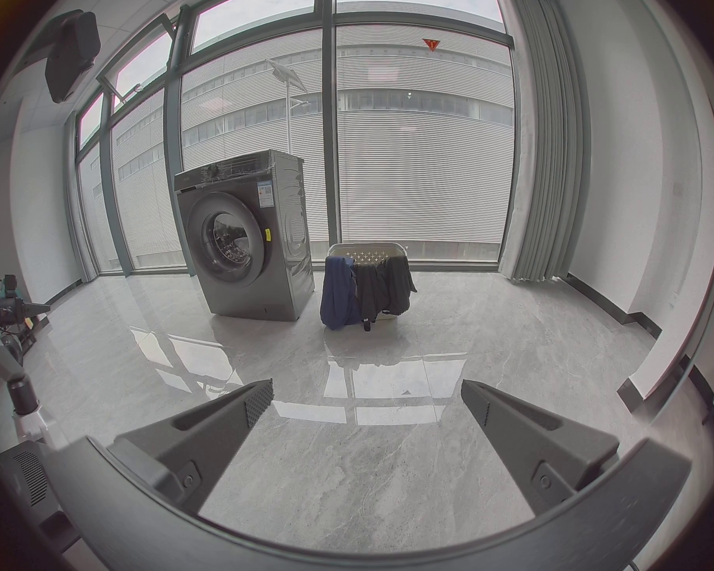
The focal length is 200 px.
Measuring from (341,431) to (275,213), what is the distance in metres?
0.842

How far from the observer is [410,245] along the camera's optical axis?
5.351 feet

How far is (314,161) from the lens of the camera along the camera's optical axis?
4.375 ft

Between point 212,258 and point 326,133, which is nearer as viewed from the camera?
point 212,258

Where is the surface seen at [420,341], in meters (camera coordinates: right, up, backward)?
(0.294, -0.261, -0.905)

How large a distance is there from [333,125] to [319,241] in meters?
0.875

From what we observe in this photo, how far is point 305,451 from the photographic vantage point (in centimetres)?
49.2

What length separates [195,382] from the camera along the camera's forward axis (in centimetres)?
67.8

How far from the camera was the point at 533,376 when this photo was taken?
0.637 m

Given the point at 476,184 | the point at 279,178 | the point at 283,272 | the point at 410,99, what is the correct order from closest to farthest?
the point at 279,178 < the point at 283,272 < the point at 410,99 < the point at 476,184

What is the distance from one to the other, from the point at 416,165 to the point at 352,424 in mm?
1602

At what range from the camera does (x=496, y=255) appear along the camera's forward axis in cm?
161.4

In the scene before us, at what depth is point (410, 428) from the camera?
550mm

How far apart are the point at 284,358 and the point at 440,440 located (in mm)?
673

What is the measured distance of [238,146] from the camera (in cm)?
129.1

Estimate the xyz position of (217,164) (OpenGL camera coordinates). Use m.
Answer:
(-0.612, 0.525, -0.701)

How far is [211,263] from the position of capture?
37.01 inches

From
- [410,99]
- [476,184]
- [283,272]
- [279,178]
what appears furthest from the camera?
[476,184]

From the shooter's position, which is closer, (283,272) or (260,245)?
(260,245)

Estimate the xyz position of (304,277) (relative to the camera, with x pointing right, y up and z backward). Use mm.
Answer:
(-303, 45, -1164)

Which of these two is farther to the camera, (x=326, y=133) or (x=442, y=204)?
(x=442, y=204)

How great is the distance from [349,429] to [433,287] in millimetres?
1073

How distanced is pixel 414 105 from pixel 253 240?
1.430m
